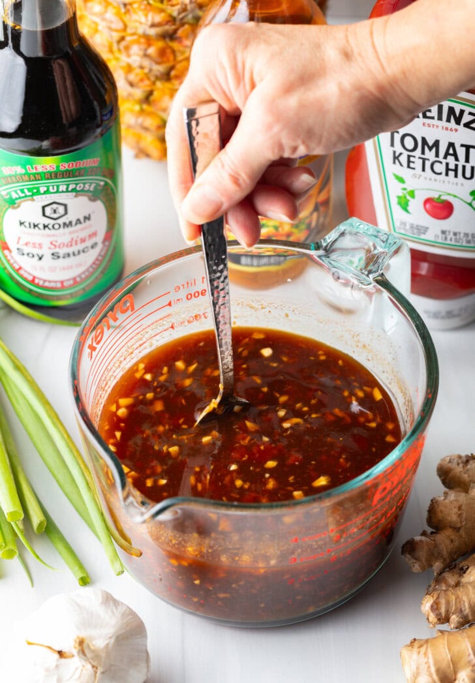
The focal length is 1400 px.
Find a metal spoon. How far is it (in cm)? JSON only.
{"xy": [214, 258], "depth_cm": 59.5}
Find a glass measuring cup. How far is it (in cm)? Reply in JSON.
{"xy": [265, 533], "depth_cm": 54.3}
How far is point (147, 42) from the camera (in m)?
0.758
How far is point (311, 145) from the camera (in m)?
0.567
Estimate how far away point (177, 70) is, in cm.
77.5
